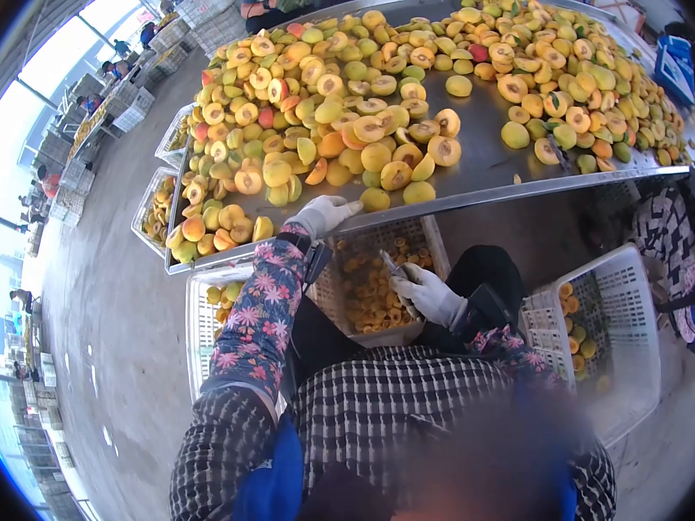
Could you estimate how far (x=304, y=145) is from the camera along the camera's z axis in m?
0.517

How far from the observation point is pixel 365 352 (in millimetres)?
491

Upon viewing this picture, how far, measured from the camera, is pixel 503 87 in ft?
1.521

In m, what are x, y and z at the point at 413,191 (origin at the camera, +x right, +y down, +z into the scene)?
(0.124, -0.131, 0.488)

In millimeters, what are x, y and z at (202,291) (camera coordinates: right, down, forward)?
(-519, 110, 850)

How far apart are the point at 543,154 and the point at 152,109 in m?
3.281

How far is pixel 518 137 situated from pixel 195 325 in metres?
1.059

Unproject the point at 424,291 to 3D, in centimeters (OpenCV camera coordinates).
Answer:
(11.5, 4.6, 38.6)

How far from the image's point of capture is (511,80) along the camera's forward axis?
0.449m

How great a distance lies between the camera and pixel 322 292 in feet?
2.447

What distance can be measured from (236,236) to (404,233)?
0.550 metres

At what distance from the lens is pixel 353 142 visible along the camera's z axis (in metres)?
0.493

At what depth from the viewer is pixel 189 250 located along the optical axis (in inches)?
22.90

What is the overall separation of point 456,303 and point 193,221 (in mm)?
582

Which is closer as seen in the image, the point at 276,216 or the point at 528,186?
the point at 528,186

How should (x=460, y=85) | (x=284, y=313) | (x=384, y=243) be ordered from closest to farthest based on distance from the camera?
(x=284, y=313), (x=460, y=85), (x=384, y=243)

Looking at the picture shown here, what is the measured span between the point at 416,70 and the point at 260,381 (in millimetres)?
765

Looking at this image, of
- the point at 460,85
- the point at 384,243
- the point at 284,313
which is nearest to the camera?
the point at 284,313

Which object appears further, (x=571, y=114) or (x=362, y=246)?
(x=362, y=246)

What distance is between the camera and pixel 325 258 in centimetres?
45.8

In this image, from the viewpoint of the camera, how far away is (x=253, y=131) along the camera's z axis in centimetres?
65.4

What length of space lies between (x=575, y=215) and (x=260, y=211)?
43.15 inches
